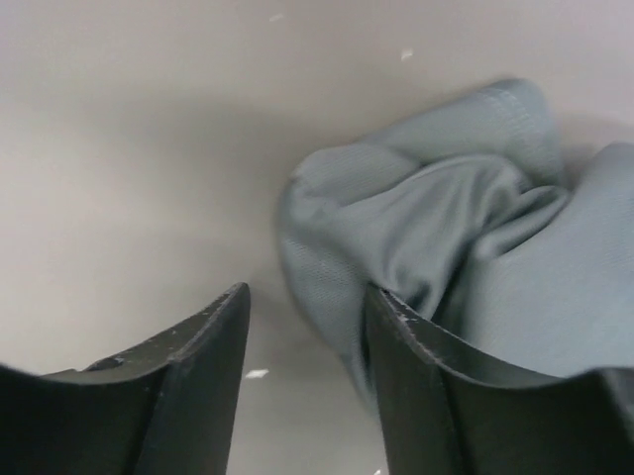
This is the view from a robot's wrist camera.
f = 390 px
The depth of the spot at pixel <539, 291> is 128 millimetres.
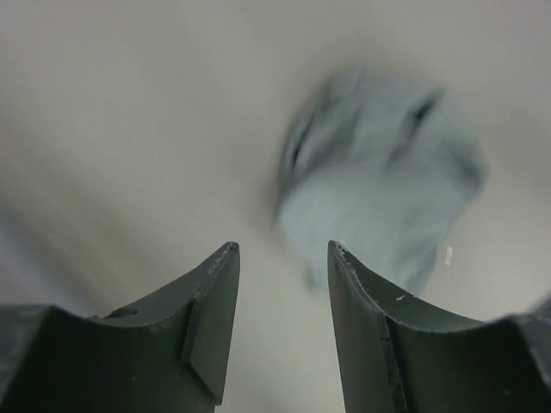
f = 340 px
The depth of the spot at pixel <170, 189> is 357 millimetres.
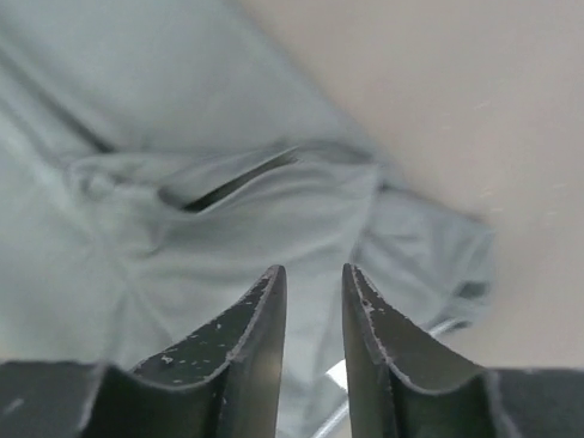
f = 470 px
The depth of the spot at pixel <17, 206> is 253 millimetres.
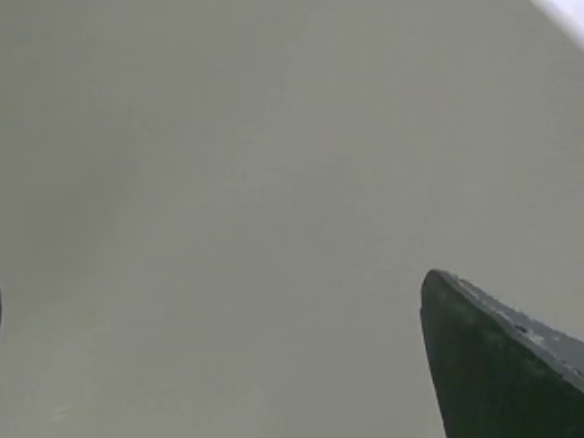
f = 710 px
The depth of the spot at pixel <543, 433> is 99 millimetres.
